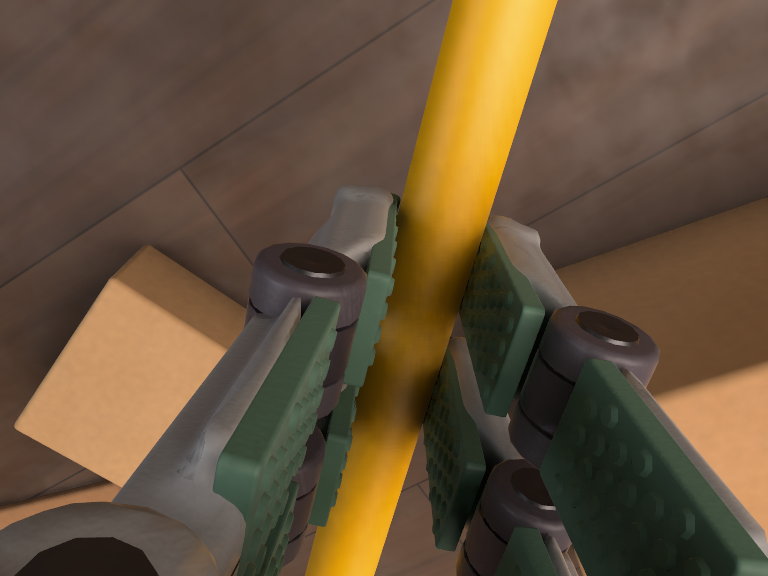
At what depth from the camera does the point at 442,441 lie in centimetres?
12.2

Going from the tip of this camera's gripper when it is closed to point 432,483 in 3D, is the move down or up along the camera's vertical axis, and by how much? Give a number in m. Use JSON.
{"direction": "down", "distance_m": 0.027}

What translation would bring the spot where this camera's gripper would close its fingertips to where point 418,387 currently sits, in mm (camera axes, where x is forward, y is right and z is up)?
(5, 2, -10)

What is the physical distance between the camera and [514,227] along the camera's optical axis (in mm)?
127

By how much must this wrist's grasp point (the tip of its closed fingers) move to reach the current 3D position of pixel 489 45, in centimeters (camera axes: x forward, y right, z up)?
(-2.3, 1.2, 5.2)

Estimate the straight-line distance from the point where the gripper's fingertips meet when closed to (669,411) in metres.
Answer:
0.141

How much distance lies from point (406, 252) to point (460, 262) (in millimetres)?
11

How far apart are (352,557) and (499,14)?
123 mm

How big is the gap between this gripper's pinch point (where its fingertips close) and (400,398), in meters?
0.014

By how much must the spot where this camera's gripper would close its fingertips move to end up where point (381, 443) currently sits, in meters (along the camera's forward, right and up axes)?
(0.010, -0.006, -0.023)

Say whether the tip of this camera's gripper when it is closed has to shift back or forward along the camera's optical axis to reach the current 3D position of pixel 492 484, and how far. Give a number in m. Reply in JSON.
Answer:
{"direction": "back", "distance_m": 0.027}

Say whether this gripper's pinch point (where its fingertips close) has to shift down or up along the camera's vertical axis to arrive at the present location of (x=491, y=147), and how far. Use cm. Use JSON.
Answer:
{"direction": "up", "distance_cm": 3.7}

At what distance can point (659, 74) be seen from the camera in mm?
303

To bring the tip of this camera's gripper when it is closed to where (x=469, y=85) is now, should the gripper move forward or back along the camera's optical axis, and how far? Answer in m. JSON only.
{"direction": "back", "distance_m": 0.020}

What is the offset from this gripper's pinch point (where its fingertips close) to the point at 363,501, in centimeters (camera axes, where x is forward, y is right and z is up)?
(1.7, -1.0, -3.8)

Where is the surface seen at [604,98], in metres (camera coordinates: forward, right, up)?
(0.308, 0.107, 0.092)

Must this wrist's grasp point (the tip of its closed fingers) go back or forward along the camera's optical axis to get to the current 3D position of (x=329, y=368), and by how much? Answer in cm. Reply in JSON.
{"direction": "back", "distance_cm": 4.1}

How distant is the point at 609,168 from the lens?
0.321 meters

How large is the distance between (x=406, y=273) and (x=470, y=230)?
0.049 feet

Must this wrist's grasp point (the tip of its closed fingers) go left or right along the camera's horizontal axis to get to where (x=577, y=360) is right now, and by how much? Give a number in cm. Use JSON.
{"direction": "right", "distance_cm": 2.1}
